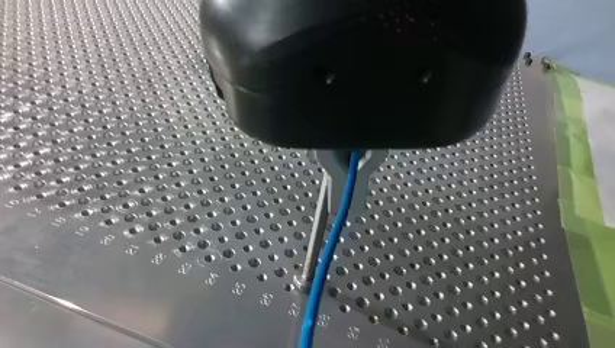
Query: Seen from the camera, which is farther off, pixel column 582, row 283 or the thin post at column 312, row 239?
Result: Pixel column 582, row 283.
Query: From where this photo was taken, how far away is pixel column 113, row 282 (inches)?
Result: 11.2 in.
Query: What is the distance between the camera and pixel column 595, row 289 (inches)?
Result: 13.6 in.
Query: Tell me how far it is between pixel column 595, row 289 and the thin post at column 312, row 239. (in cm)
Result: 23.5 cm.
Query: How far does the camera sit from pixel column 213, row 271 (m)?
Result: 0.302 m.
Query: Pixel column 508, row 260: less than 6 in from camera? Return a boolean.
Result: False
